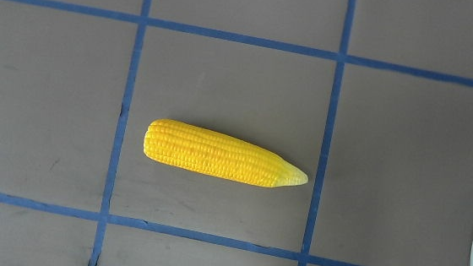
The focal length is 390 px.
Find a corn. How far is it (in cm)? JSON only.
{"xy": [177, 143], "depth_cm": 41.1}
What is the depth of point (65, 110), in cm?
46.2
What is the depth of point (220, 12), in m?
0.463
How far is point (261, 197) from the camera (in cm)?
45.9
